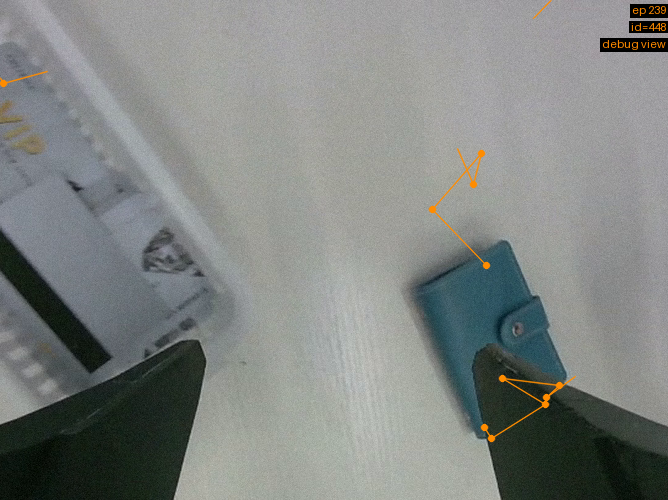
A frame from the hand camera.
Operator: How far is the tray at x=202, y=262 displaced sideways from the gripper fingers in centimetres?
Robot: Left: 7.1 centimeters.
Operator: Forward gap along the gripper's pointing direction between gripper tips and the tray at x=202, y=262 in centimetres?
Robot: About 9.5 centimeters.
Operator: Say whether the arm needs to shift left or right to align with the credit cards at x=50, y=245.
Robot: Left.
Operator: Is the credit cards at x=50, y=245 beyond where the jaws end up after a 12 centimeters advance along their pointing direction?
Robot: Nope.
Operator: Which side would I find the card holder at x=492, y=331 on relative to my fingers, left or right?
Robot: Right.
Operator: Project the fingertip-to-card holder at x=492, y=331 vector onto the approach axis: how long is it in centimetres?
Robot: About 9.2 centimeters.
